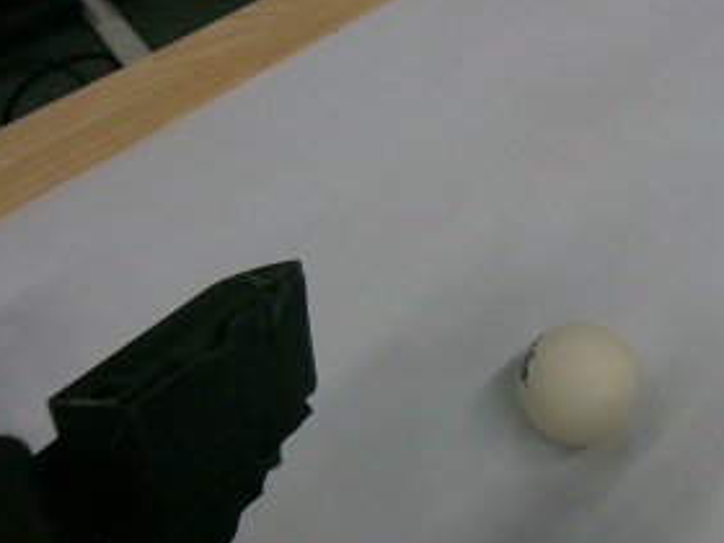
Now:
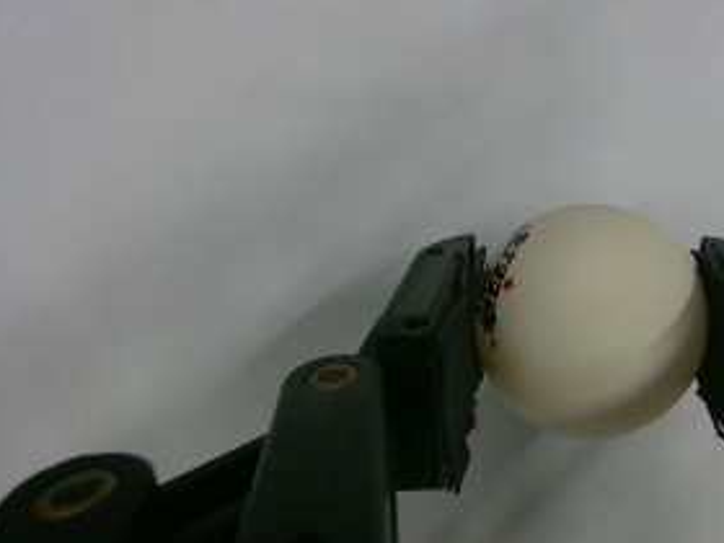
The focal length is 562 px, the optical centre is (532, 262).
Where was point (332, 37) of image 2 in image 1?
[407, 241]
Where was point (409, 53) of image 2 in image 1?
[453, 247]
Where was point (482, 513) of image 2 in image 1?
[499, 533]
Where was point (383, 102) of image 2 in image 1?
[437, 276]
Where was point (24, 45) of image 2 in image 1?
[236, 258]
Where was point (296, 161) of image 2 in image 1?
[384, 313]
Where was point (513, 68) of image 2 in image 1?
[516, 251]
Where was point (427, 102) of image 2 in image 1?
[464, 274]
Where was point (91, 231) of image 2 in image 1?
hidden
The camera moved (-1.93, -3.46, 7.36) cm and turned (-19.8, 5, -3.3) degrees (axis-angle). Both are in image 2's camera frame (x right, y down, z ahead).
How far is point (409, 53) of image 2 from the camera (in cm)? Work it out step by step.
Match in image 1: (453, 247)
Lens distortion: small
Corrected for the turn = (453, 247) rotated by (19.8, -5, 3.3) degrees = (401, 34)
Shift in y = 34 − 53 = -19 px
Pixels from centre = 34 − 262 = -228 px
Depth = (focal length × move down − pixels from centre × move ahead) / shift = (562 × (-3.46) − (-228) × 7.36) / (-19) = (-1944.52 − (-1678.08)) / (-19) = -266.44 / (-19) = 14.0 cm
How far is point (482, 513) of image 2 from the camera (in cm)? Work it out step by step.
Match in image 1: (499, 533)
Lens distortion: small
Corrected for the turn = (499, 533) rotated by (19.8, -5, 3.3) degrees = (445, 318)
Shift in y = 318 − 513 = -195 px
Pixels from centre = 318 − 262 = 56 px
Depth = (focal length × move down − pixels from centre × move ahead) / shift = (562 × (-3.46) − 56 × 7.36) / (-195) = (-1944.52 − 412.16) / (-195) = -2356.68 / (-195) = 12.1 cm
